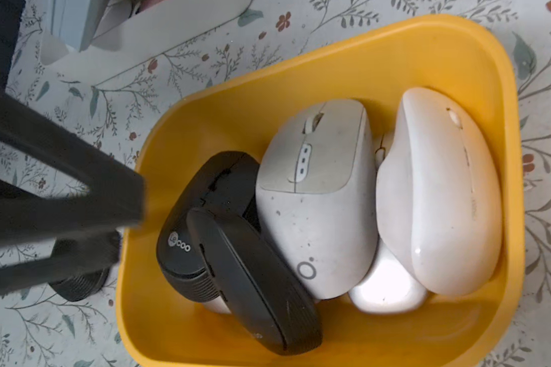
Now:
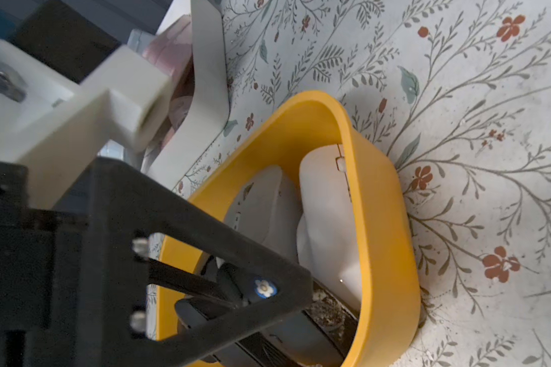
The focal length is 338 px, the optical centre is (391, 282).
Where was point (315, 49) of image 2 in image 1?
out of view
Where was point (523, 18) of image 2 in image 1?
out of view
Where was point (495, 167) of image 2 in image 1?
out of view
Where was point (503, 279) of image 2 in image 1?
out of view
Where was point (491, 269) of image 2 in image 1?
out of view
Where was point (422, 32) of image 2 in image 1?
out of view
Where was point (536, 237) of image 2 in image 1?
out of view
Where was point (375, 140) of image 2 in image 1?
hidden
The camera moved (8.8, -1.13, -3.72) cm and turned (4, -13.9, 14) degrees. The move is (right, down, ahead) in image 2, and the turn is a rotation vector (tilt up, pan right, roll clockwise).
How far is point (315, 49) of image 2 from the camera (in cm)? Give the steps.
In image 1: out of view, so can't triangulate
Depth by eye ≈ 31.0 cm
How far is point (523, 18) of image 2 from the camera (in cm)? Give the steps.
In image 1: out of view, so can't triangulate
Depth by eye ≈ 19.1 cm
